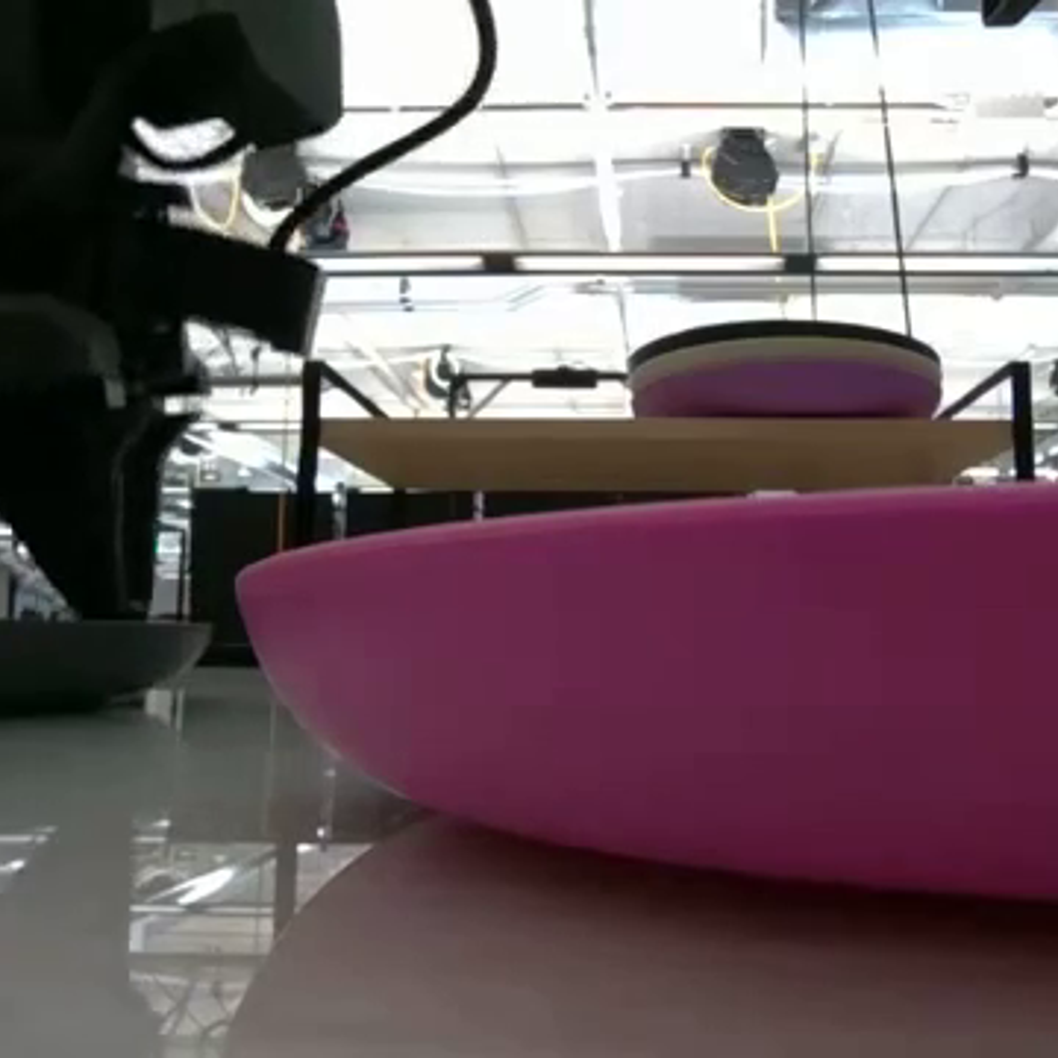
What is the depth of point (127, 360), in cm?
27.5
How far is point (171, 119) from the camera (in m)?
0.302
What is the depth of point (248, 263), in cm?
31.4
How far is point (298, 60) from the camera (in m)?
0.288
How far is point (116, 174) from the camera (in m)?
0.303
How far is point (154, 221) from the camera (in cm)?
31.0
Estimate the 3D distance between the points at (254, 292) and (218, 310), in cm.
1.3
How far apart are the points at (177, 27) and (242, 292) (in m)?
0.077
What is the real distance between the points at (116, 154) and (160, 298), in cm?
4.9
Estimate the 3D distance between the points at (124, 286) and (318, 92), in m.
0.086
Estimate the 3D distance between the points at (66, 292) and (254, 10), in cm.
9.6
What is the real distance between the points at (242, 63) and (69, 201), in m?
0.074
